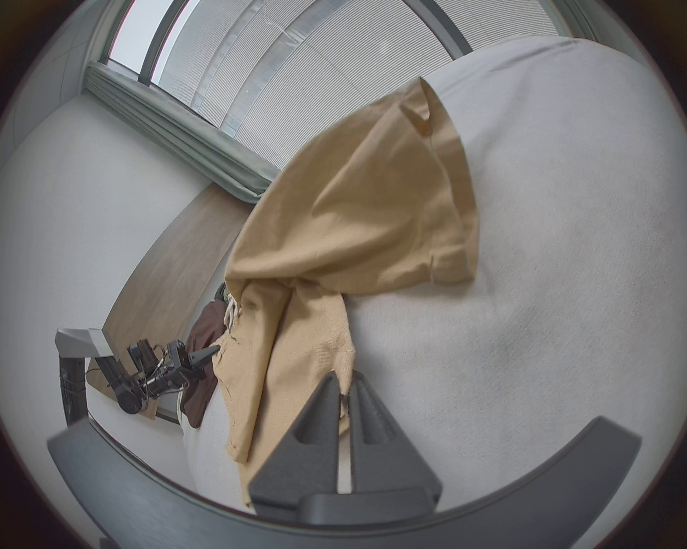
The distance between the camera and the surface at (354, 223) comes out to 13.0 cm.
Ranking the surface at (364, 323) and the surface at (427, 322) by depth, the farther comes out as the surface at (364, 323).
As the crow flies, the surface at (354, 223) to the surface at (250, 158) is 131.5 cm.
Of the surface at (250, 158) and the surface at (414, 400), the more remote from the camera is the surface at (250, 158).
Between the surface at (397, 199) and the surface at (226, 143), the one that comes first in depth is the surface at (397, 199).
